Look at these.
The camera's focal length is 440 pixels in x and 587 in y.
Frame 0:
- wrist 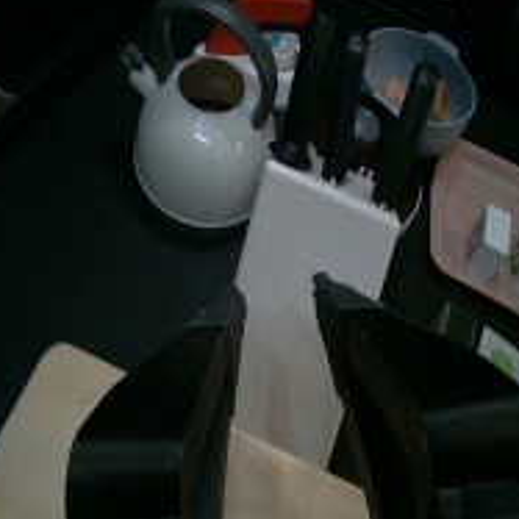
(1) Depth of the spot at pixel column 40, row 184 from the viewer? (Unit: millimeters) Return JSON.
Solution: {"value_mm": 375}
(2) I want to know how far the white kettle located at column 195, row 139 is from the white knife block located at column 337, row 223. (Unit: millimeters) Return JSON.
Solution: {"value_mm": 157}
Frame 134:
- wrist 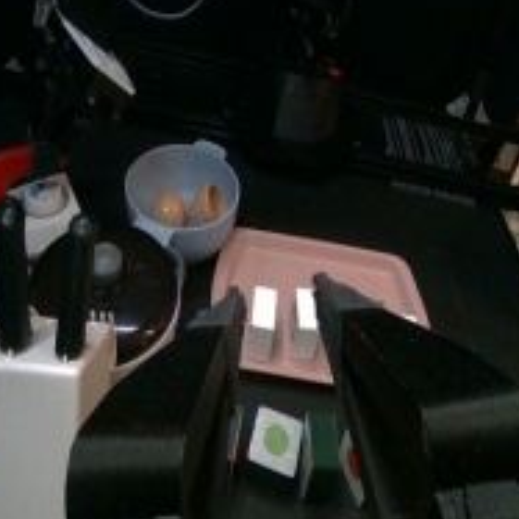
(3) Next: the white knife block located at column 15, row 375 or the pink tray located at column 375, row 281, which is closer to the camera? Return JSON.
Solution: {"value": "white knife block"}
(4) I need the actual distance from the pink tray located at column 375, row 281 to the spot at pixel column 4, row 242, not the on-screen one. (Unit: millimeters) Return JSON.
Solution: {"value_mm": 383}
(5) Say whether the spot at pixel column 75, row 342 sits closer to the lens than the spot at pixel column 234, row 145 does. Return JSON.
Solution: {"value": true}
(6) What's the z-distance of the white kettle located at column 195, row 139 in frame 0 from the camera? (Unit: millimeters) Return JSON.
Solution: {"value_mm": 334}
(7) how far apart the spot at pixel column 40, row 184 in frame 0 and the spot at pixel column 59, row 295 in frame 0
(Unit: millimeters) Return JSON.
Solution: {"value_mm": 89}
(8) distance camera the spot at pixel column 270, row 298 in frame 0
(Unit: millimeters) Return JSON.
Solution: {"value_mm": 231}
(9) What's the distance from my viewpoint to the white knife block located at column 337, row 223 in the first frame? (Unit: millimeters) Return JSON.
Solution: {"value_mm": 217}
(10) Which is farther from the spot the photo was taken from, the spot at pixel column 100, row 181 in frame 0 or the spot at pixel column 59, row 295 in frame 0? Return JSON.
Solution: {"value": "spot at pixel column 100, row 181 in frame 0"}
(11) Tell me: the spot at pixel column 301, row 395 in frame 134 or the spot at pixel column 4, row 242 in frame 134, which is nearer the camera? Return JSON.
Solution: {"value": "spot at pixel column 4, row 242 in frame 134"}
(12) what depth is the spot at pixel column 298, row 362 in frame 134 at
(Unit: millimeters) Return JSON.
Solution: {"value_mm": 410}
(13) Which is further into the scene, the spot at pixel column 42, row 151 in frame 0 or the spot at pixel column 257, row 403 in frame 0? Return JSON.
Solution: {"value": "spot at pixel column 42, row 151 in frame 0"}
